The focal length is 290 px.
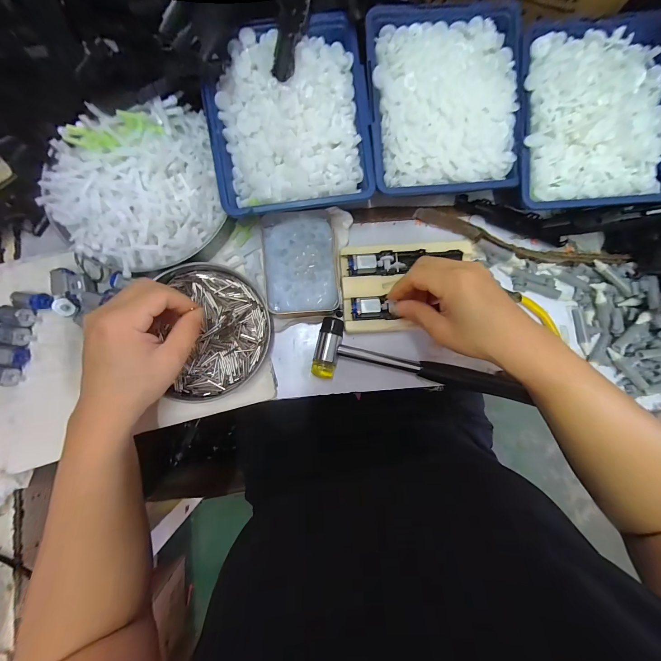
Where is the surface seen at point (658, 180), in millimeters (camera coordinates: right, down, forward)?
(308, -141, 271)

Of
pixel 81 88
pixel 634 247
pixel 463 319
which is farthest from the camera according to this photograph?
pixel 634 247

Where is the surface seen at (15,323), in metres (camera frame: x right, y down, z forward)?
(-0.312, -0.007, 0.286)

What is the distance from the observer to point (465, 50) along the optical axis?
0.855ft

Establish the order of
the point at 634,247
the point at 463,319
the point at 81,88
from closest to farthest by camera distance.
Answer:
the point at 463,319 → the point at 81,88 → the point at 634,247

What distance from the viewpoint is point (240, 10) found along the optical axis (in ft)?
0.816

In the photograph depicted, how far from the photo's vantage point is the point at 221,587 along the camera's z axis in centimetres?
28.9

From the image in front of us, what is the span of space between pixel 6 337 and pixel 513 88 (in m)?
0.537

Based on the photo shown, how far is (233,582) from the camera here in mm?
298

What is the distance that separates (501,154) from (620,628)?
409 millimetres

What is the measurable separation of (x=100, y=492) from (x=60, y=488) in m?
0.025

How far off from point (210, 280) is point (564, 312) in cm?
38.3

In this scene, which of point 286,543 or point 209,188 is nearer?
point 209,188

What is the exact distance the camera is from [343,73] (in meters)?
0.267

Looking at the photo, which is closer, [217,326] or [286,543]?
[217,326]

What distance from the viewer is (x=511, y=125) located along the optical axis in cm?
27.2

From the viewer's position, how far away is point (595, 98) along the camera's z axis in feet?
0.822

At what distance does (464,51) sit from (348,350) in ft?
0.960

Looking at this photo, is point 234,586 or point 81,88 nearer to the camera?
point 81,88

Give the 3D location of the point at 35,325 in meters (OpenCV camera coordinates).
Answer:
(-0.303, -0.005, 0.297)

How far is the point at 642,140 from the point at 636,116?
21mm

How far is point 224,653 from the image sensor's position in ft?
0.873

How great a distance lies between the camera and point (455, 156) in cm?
26.8
